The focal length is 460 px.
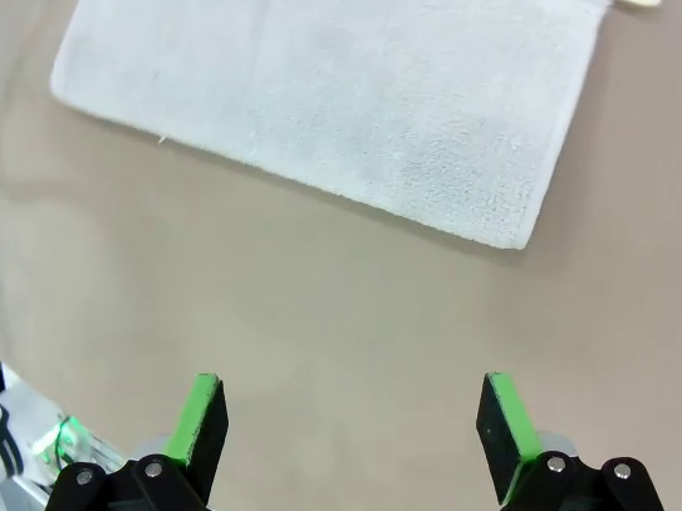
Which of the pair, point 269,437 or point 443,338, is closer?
point 443,338

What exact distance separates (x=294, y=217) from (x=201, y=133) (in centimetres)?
8.5

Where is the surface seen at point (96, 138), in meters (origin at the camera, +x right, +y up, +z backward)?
(-0.192, 0.093, -0.314)

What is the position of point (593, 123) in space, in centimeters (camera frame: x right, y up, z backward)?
(13.8, 7.3, -21.6)

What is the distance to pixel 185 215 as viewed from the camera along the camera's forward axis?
0.304 metres

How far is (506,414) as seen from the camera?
11.2 centimetres

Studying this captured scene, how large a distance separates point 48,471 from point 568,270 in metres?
0.777

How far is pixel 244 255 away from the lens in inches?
11.69

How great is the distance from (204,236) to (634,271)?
27.6 cm

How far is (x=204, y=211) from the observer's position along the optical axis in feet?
0.980

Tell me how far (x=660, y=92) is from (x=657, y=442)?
0.226 m

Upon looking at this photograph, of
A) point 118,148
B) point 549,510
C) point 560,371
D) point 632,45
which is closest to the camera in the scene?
point 549,510

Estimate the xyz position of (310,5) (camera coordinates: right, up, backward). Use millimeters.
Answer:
(-18, 150, -244)

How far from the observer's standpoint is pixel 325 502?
330 mm

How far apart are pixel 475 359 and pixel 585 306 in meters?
0.075

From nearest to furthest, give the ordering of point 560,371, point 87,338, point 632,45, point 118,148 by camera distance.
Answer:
point 632,45, point 560,371, point 118,148, point 87,338

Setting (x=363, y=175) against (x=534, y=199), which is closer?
(x=534, y=199)

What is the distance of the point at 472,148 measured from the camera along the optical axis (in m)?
0.237

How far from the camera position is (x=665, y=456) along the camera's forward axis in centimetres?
23.8

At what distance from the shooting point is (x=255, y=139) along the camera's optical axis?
274mm

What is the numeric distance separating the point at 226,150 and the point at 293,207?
58 mm

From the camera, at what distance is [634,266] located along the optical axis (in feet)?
0.736

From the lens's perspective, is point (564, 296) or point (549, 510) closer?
point (549, 510)
